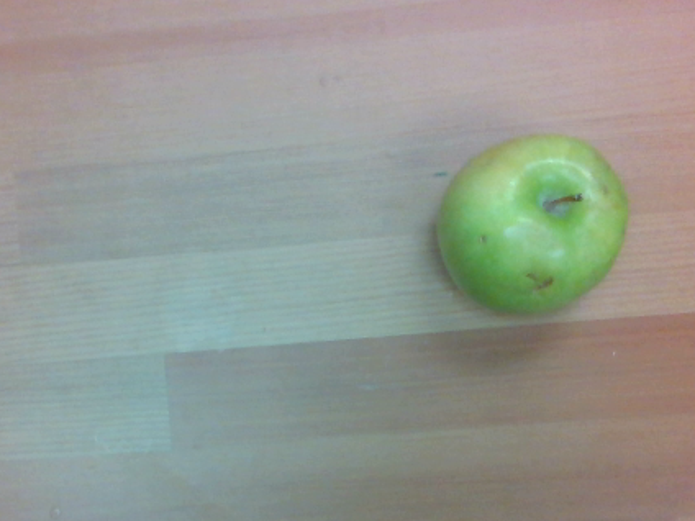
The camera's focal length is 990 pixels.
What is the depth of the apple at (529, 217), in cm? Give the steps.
True size: about 6.8 cm
Endpoints: (494, 146), (571, 300)
Size in the image = sqrt((571 - 494)^2 + (300 - 146)^2) = 172 px
Distance = focal length * true size / size in the image = 990 * 6.8 / 172 = 39.1 cm
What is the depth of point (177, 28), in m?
0.445
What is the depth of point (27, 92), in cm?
44.7
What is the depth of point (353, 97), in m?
0.441
